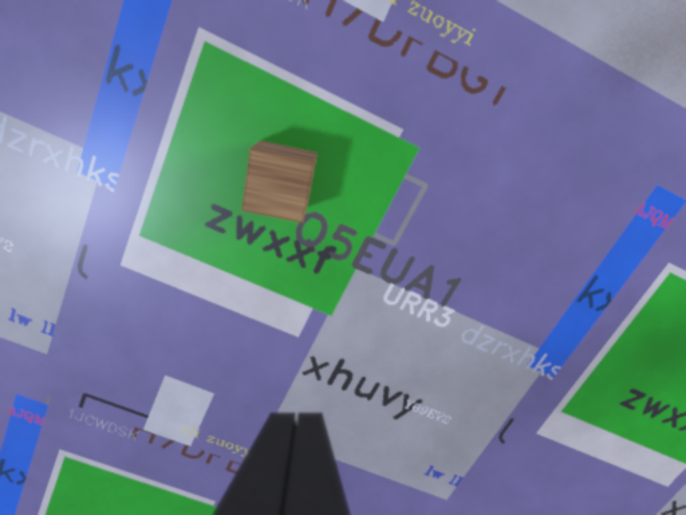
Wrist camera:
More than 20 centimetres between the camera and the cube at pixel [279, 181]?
Yes
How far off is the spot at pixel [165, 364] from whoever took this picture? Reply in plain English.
The estimated depth of the spot at pixel [165, 364] from the camera is 40.7 centimetres.
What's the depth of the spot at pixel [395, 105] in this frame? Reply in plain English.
The spot at pixel [395, 105] has a depth from the camera of 33.1 centimetres.
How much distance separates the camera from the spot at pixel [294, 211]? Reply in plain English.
Seen from the camera, the spot at pixel [294, 211] lies at a depth of 31.5 centimetres.
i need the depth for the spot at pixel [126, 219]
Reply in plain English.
The spot at pixel [126, 219] is at a depth of 36.0 centimetres.
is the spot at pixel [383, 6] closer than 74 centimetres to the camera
Yes
